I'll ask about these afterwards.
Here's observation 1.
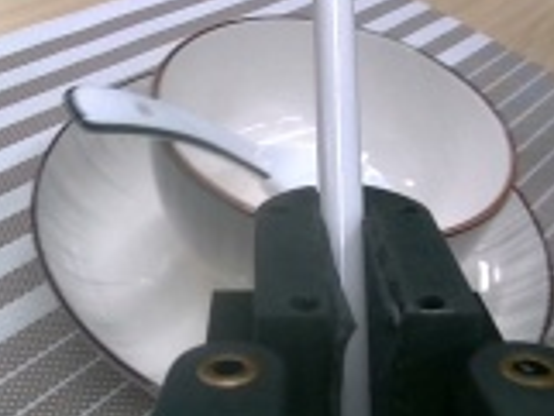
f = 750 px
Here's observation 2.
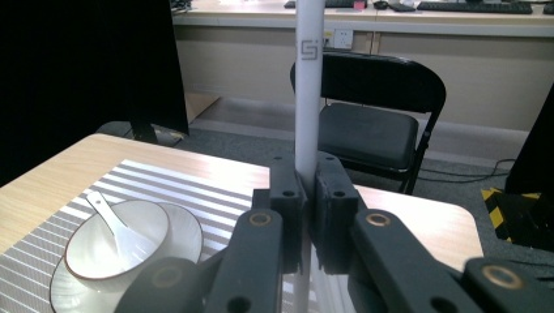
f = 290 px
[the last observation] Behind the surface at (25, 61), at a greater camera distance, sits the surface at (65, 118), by twenty-three centimetres.
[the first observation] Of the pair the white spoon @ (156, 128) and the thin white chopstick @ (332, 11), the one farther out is the white spoon.
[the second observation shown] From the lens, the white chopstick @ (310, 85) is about eight centimetres away.
